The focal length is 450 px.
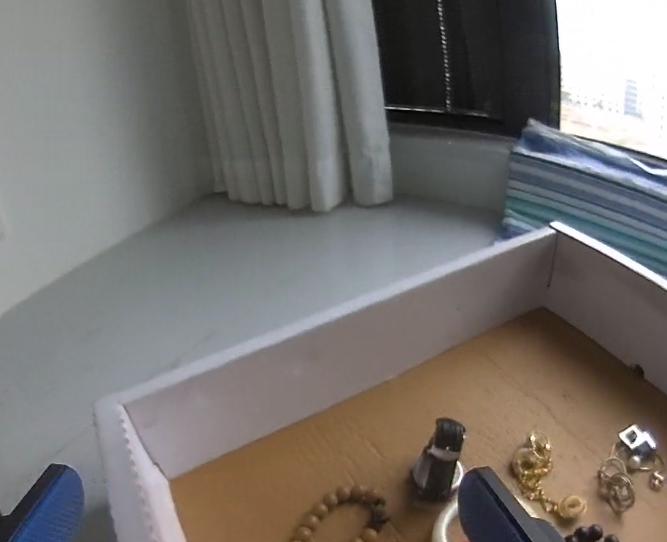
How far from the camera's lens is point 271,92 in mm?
726

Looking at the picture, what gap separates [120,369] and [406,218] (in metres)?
0.51

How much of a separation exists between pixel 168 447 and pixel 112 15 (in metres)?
0.76

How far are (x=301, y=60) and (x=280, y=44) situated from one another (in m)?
0.05

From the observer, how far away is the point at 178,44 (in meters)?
0.79

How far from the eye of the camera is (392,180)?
804mm

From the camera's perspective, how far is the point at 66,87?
2.067ft

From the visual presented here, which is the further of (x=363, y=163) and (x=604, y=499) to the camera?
(x=363, y=163)

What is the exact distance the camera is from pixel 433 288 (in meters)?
0.39

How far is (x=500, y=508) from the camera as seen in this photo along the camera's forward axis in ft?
0.28

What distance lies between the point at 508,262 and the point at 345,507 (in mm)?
278

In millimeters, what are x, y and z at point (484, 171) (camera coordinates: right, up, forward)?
(258, 174, 728)

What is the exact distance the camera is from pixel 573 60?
2.235 ft

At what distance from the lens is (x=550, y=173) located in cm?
64.6

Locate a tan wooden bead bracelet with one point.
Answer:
[330,537]

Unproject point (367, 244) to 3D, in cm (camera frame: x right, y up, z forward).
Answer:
(5.1, 4.1, 67.7)

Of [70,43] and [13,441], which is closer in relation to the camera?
[13,441]

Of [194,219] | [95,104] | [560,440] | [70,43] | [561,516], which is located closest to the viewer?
[561,516]
